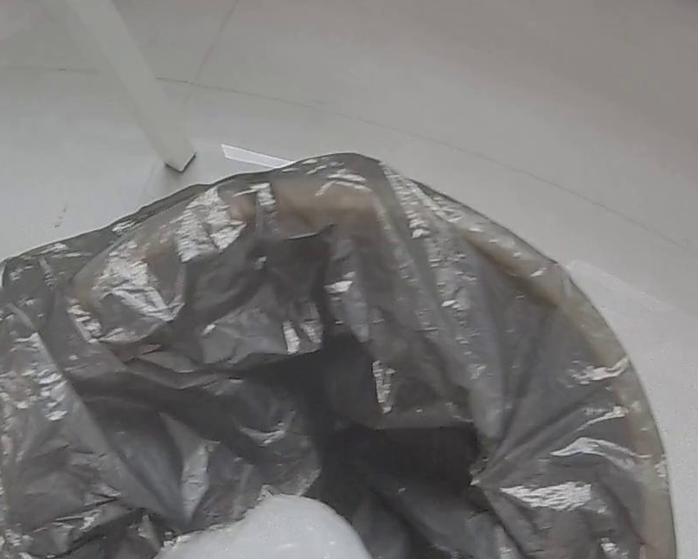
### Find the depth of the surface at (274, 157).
The surface at (274, 157) sits about 42.7 cm away.

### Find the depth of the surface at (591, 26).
The surface at (591, 26) sits about 50.8 cm away.

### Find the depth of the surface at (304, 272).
The surface at (304, 272) sits about 14.1 cm away.

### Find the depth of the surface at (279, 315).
The surface at (279, 315) sits about 14.7 cm away.

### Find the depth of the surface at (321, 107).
The surface at (321, 107) sits about 44.5 cm away.

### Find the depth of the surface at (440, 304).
The surface at (440, 304) sits about 13.3 cm away.

